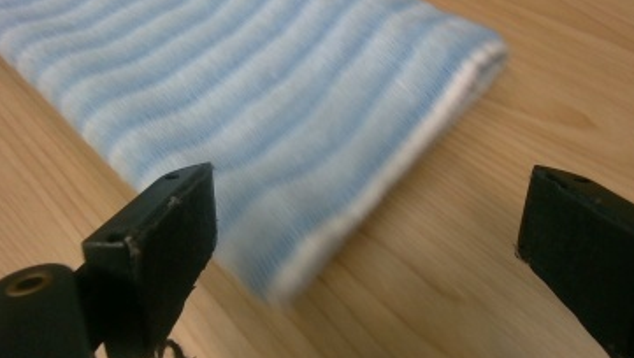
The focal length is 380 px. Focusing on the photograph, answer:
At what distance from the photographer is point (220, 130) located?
0.497 feet

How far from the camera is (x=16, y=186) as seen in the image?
0.16m

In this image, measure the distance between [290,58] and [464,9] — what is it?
0.316 feet

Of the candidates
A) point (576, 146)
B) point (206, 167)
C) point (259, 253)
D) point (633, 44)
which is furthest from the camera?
point (633, 44)

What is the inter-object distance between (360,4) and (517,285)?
0.13 metres

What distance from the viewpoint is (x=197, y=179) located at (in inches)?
3.46

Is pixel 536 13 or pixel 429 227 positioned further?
pixel 536 13

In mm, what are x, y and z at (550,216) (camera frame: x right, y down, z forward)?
(52, 8, 83)

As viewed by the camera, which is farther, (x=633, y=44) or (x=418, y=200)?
(x=633, y=44)

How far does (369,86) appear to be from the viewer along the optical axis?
0.491ft

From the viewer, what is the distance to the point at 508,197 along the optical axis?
139mm

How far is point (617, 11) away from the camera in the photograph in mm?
183

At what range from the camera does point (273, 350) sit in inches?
4.73

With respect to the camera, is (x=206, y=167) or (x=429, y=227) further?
(x=429, y=227)

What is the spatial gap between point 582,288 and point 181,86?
154 mm

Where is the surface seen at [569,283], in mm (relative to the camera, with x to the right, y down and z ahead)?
(53, 22, 78)

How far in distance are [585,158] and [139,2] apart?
0.711ft

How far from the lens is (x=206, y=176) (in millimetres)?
92

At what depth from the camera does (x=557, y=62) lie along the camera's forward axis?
16.9 cm

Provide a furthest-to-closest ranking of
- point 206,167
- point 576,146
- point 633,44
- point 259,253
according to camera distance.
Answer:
1. point 633,44
2. point 576,146
3. point 259,253
4. point 206,167

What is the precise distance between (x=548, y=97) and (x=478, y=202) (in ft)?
0.21

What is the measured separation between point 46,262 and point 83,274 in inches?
3.81

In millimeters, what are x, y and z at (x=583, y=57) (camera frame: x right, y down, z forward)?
(123, -56, 169)
